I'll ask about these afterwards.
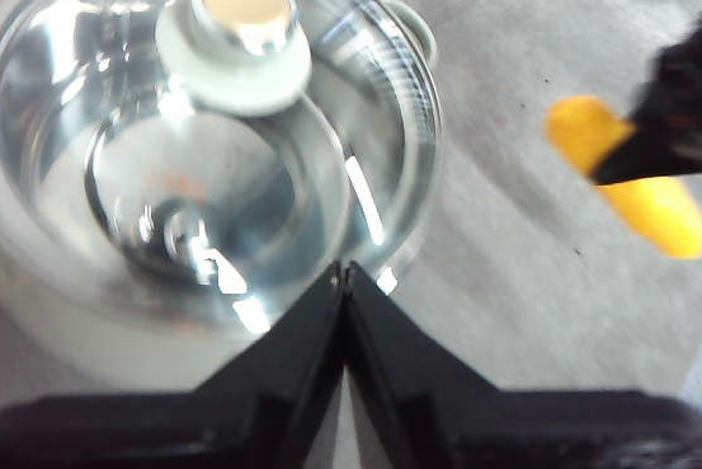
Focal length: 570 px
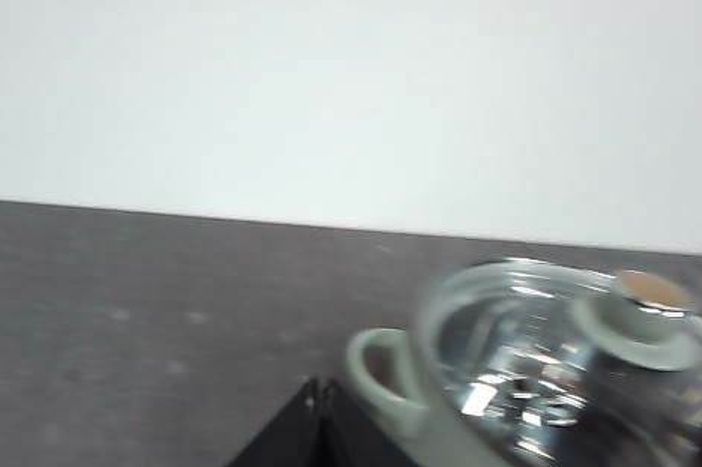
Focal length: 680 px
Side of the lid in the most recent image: right.
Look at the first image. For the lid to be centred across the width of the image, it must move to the right.
